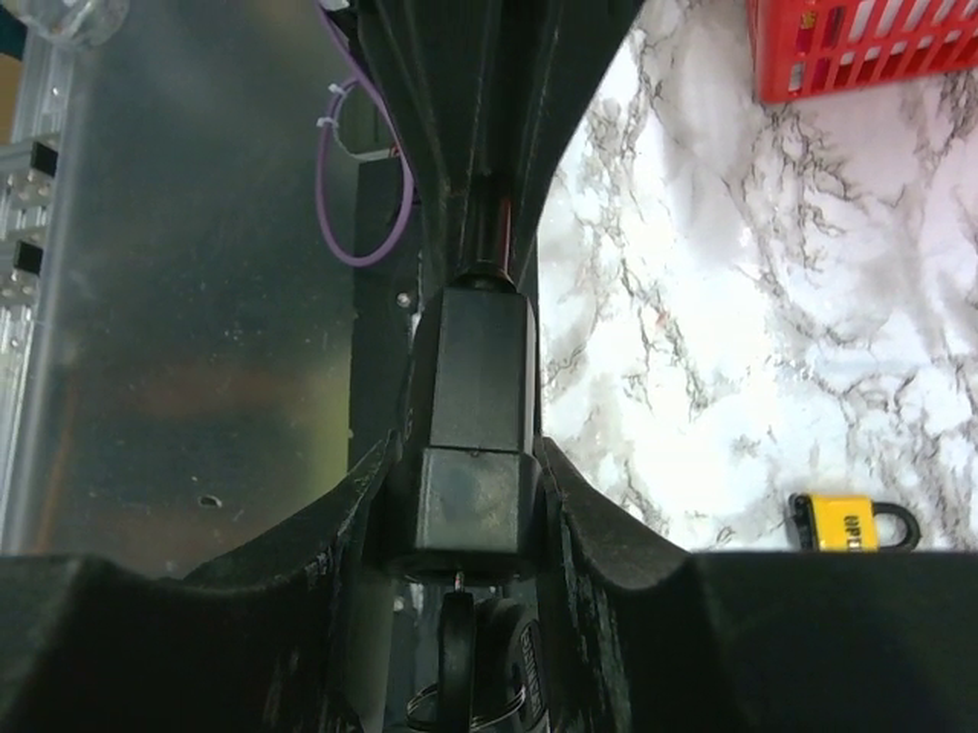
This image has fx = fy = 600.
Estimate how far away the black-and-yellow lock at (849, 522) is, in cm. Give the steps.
Real span ≈ 7.0 cm
Endpoints: (793, 522), (916, 522)
Apparent span = 916 − 793 = 123 px
Depth = focal length × real span ÷ apparent span = 600 × 7.0 ÷ 123 = 34.1 cm
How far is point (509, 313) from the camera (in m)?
0.105
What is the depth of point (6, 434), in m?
0.607
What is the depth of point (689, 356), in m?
0.426
